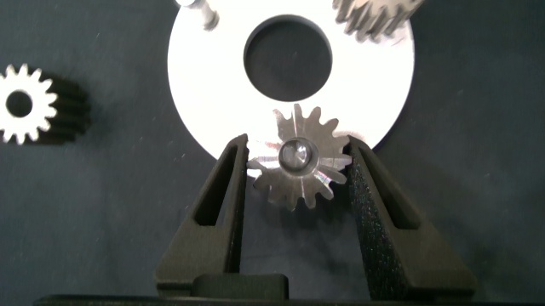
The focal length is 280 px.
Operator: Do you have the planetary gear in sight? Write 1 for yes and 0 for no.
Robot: 1
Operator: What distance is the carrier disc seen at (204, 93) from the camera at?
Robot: About 15.9 cm.
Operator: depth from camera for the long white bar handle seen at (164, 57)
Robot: The camera can't see the long white bar handle from here.
